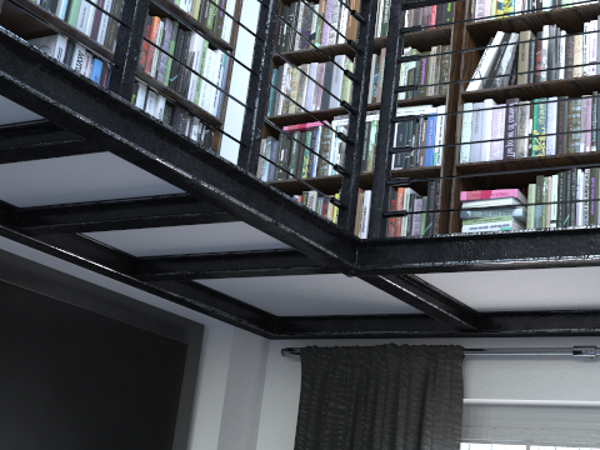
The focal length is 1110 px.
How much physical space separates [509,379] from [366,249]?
955 mm

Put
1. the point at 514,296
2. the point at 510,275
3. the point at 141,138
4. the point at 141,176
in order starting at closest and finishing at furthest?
1. the point at 141,138
2. the point at 141,176
3. the point at 510,275
4. the point at 514,296

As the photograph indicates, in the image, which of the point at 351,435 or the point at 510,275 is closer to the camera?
the point at 510,275

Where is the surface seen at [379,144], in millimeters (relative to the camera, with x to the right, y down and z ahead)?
(245, -249, 3408)

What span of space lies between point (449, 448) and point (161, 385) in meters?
1.08

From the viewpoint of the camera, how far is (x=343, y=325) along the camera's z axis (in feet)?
14.2

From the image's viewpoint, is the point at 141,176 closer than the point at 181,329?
Yes

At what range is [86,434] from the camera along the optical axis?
3.83 m

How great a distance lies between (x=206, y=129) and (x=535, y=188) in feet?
3.83

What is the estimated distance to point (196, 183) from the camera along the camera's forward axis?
105 inches

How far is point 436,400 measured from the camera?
3957 millimetres

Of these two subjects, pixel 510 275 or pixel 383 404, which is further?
pixel 383 404

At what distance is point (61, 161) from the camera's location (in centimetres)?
288

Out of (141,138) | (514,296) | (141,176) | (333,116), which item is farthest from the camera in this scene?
(333,116)

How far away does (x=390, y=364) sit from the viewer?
4.11 metres

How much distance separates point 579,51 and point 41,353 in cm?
211

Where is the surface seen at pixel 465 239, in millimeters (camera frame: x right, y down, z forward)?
(473, 41, 3150)

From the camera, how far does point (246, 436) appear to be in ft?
14.4

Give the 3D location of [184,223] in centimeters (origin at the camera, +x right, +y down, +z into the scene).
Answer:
(-32, -1, 307)

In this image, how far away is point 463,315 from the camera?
3960 mm

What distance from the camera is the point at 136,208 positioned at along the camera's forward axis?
3.13m

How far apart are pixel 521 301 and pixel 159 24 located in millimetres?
1541

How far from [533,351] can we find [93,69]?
1.77 m
